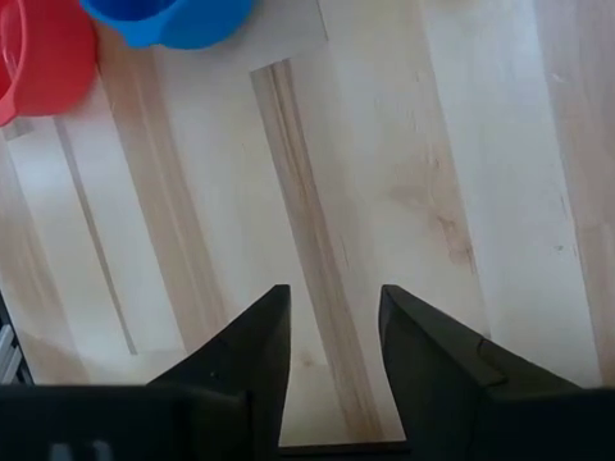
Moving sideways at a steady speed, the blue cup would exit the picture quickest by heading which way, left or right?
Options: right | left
left
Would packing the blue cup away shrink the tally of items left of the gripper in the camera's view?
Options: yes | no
yes
